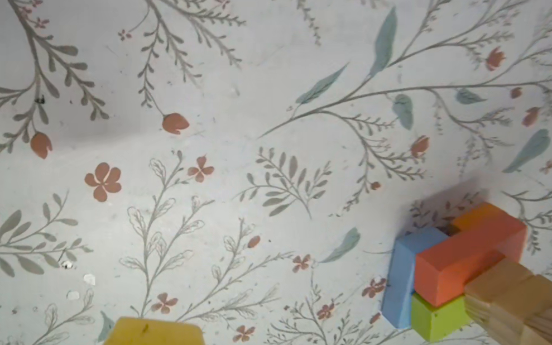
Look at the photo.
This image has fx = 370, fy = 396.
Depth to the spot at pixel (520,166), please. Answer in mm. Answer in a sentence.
The spot at pixel (520,166) is at a depth of 299 mm.
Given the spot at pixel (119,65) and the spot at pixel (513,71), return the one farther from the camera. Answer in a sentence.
Looking at the spot at pixel (119,65) and the spot at pixel (513,71), the one further back is the spot at pixel (513,71).
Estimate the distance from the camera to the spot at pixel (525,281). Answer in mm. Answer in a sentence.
The camera sees the spot at pixel (525,281) at a depth of 261 mm.
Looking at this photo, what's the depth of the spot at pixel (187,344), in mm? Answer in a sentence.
The spot at pixel (187,344) has a depth from the camera of 94 mm.
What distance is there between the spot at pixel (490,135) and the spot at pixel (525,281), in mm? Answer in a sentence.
The vector from the spot at pixel (490,135) to the spot at pixel (525,281) has a length of 77 mm.
